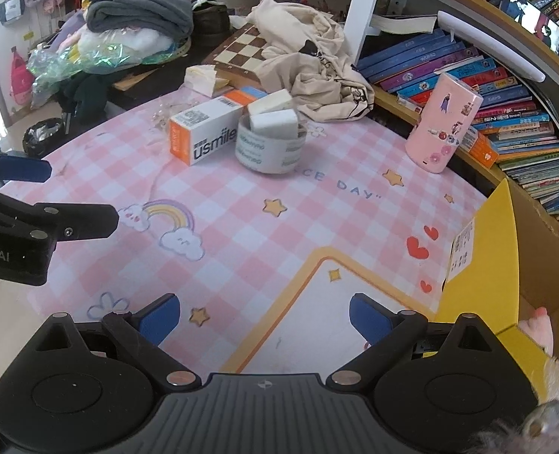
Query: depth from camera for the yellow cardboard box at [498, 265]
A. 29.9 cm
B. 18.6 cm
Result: B
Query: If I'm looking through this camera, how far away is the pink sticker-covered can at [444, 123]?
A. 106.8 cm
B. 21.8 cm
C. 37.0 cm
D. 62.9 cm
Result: C
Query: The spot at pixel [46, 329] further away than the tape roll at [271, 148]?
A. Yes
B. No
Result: B
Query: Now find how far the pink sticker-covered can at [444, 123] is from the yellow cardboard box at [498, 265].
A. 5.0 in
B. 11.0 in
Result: B
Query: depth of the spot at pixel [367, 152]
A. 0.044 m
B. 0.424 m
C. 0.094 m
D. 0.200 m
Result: B
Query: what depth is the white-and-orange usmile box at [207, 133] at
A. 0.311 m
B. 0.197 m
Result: A
